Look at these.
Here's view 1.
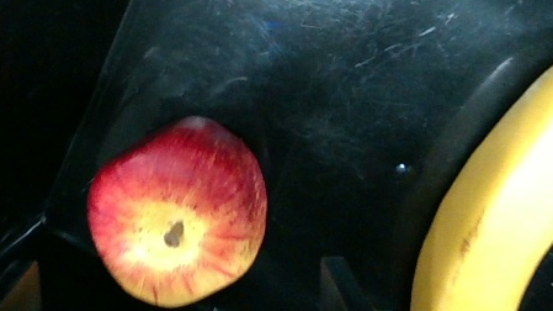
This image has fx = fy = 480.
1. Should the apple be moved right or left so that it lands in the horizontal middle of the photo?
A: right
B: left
A
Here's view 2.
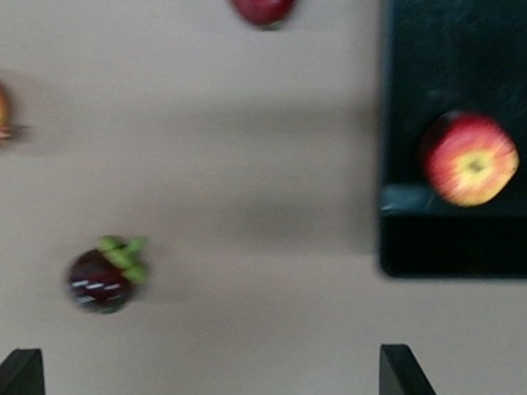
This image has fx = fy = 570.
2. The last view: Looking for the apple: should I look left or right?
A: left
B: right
B
